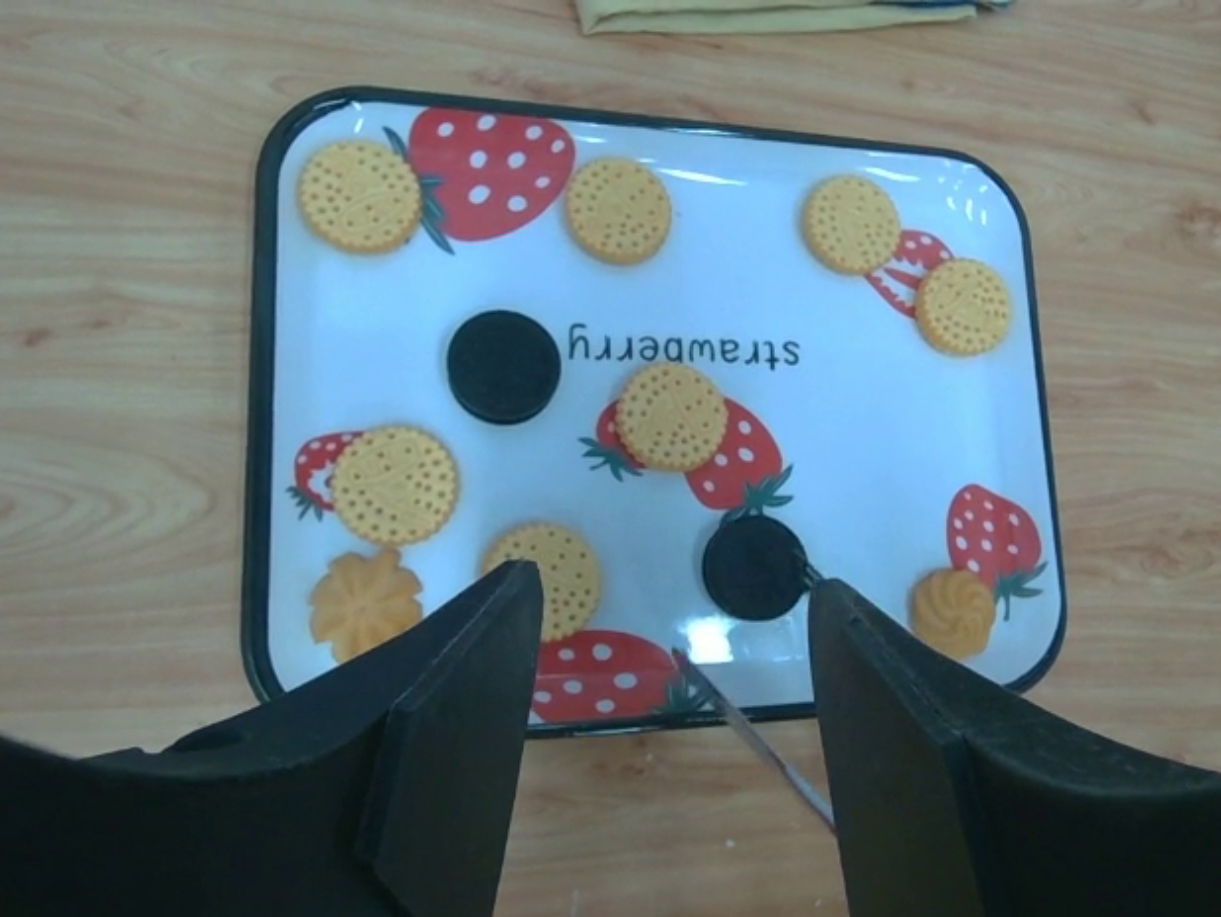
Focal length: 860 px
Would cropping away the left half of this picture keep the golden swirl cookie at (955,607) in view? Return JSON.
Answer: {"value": "yes"}
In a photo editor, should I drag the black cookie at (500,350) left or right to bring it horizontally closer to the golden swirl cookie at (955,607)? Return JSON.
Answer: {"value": "right"}
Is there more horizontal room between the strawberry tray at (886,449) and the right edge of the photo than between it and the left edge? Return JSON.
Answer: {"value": "no"}
